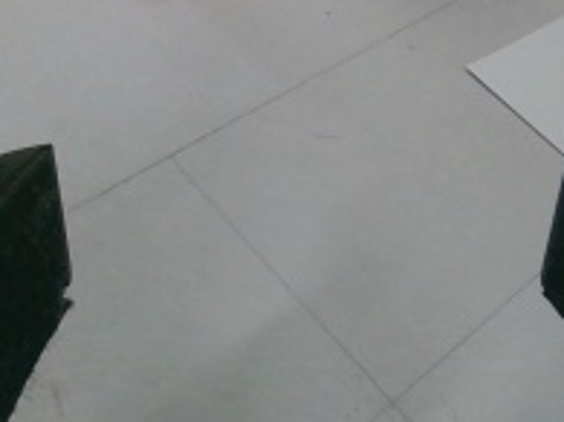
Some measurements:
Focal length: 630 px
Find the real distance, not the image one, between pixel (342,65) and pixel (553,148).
0.072 meters
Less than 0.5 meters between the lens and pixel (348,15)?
yep
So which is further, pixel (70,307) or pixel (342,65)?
pixel (342,65)
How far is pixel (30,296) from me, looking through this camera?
0.087 meters
